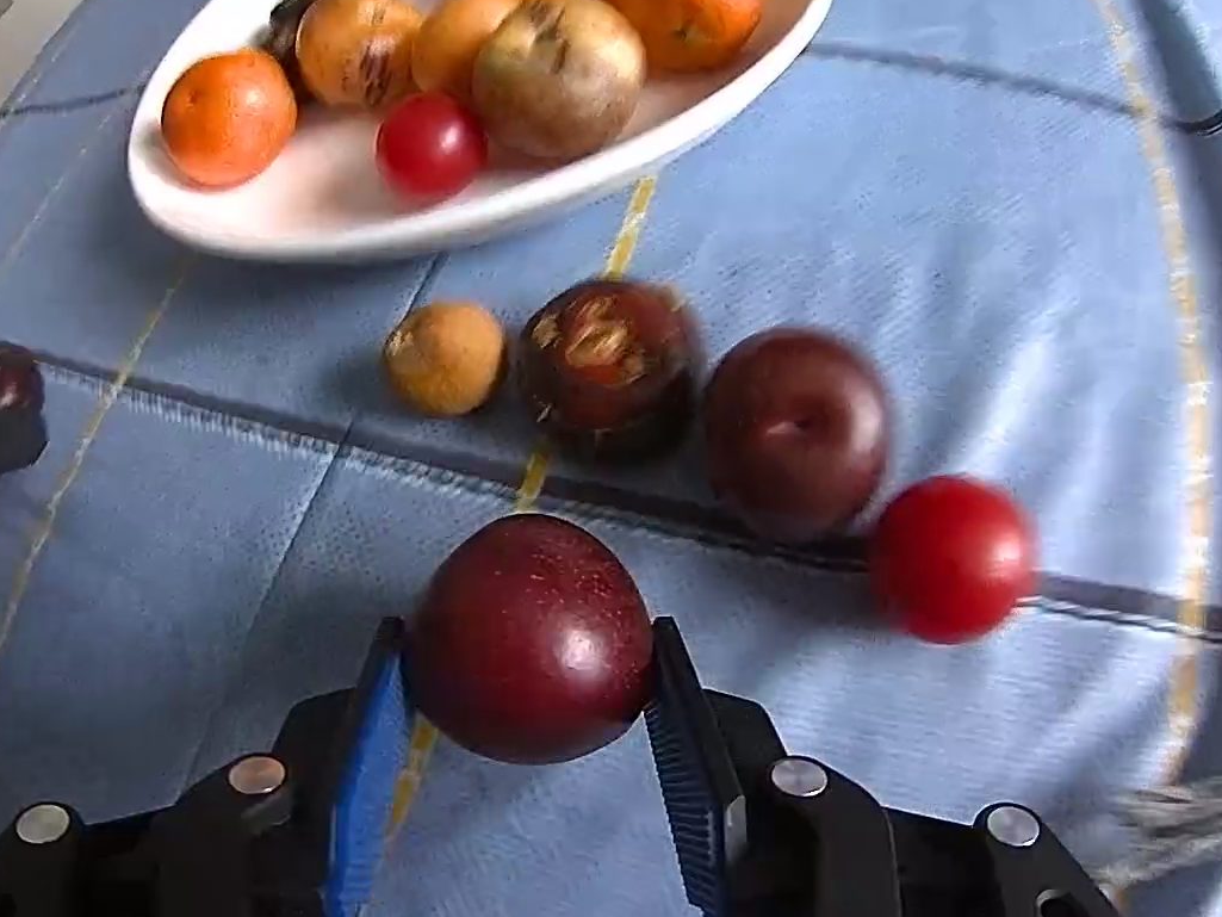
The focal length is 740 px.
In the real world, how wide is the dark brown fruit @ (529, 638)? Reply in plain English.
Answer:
Around 3.7 centimeters, I'd say.
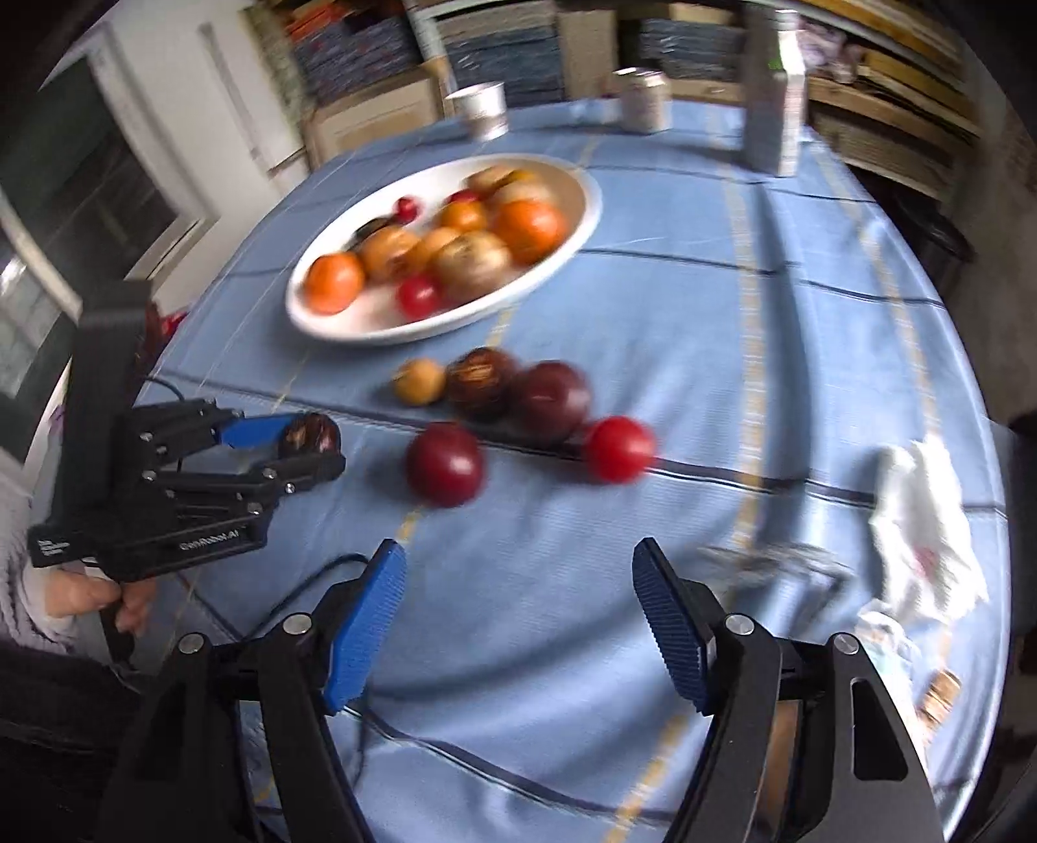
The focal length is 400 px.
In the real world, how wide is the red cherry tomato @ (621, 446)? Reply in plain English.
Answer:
Around 3.1 centimeters, I'd say.
